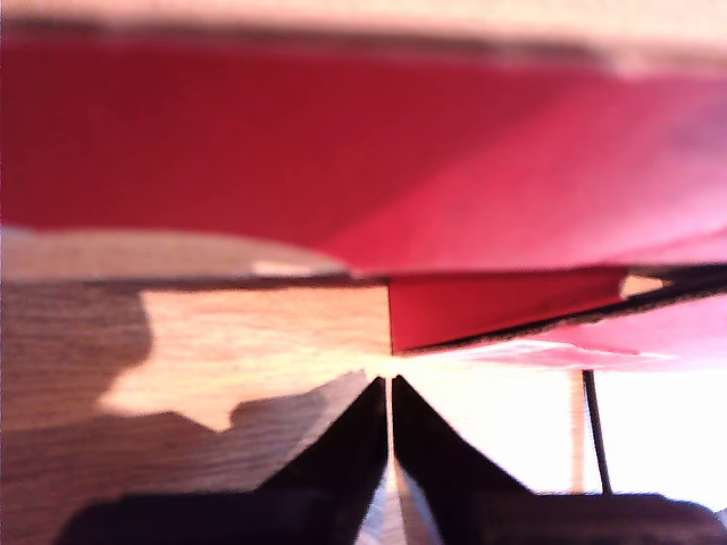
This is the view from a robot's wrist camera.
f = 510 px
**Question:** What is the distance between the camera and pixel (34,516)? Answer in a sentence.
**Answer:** The z-distance from the camera to pixel (34,516) is 97 millimetres.

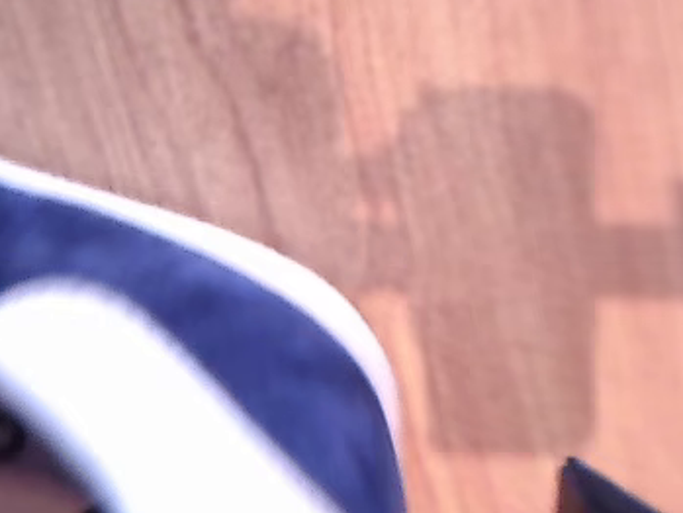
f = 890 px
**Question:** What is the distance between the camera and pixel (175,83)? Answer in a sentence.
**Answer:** The z-distance from the camera to pixel (175,83) is 170 millimetres.

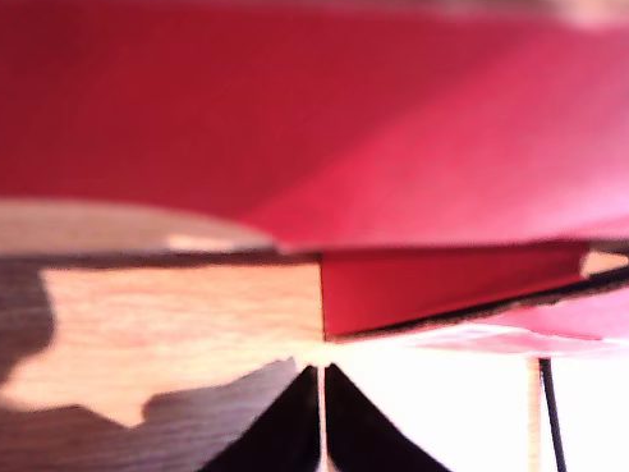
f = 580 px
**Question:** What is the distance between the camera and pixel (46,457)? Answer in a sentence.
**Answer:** The z-distance from the camera to pixel (46,457) is 109 millimetres.

